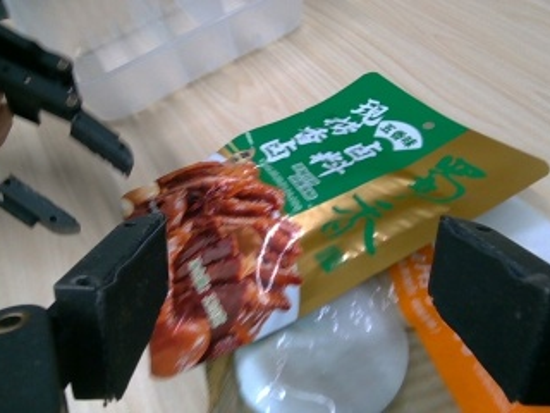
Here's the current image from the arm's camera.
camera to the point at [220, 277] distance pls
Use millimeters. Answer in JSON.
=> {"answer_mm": 199}
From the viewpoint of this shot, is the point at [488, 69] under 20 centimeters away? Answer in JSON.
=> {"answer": false}
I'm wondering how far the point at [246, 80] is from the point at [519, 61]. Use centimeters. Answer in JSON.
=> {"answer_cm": 22.6}
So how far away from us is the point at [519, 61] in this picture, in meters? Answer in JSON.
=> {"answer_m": 0.308}
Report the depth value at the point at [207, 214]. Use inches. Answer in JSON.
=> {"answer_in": 9.3}
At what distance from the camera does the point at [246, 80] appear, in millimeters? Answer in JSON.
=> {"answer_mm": 333}
